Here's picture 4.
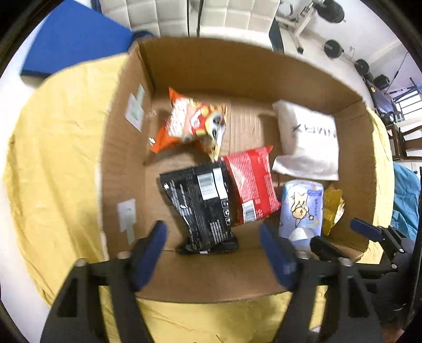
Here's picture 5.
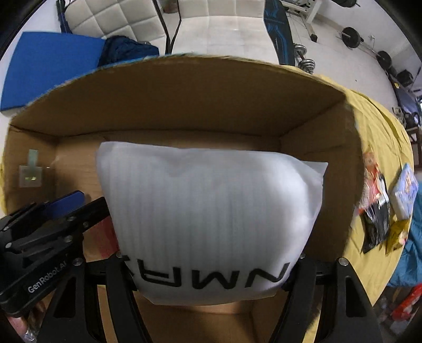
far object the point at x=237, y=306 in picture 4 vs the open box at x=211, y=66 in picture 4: point at x=237, y=306 in picture 4
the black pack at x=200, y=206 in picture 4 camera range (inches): 7.6
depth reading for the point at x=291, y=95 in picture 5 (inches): 2.9
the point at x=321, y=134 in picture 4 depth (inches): 7.0
